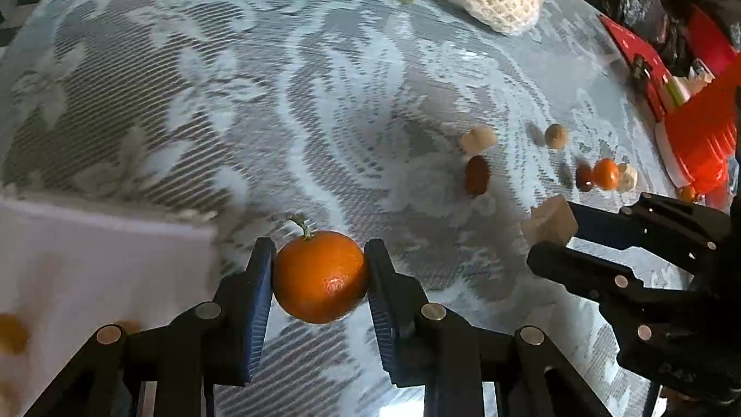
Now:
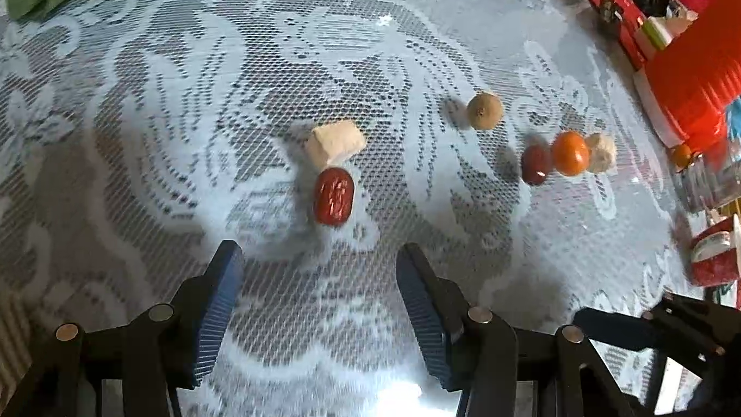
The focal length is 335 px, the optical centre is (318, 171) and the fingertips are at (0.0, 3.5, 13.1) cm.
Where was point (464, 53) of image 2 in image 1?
[539, 92]
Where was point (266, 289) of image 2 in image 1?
[431, 235]
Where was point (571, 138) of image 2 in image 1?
[608, 163]
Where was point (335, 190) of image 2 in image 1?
[479, 172]
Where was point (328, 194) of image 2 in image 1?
[475, 174]
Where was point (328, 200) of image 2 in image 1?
[475, 179]
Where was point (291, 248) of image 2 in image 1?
[446, 209]
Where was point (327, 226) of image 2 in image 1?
[469, 196]
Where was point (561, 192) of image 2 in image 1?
[598, 202]
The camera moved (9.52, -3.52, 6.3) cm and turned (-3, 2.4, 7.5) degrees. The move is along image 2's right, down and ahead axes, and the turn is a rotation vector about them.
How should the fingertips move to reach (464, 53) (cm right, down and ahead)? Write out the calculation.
Match in image 1: (539, 92)
Lens distortion: too large to triangulate
Depth ≈ 24.1 cm
Right of the camera ≈ 11.8 cm
Down from the camera ≈ -9.6 cm
Offset = (right, down, depth) - fingertips = (11.8, -9.6, 24.1) - (0.0, 3.5, 13.1) = (11.8, -13.1, 11.0) cm
Would closing now pinch that exact spot? no
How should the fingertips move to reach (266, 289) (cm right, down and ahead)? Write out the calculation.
Match in image 1: (431, 235)
Lens distortion: too large to triangulate
Depth ≈ 15.3 cm
Right of the camera ≈ -2.5 cm
Down from the camera ≈ 5.7 cm
Offset = (right, down, depth) - fingertips = (-2.5, 5.7, 15.3) - (0.0, 3.5, 13.1) = (-2.5, 2.2, 2.2) cm
Would closing now pinch that exact spot? no
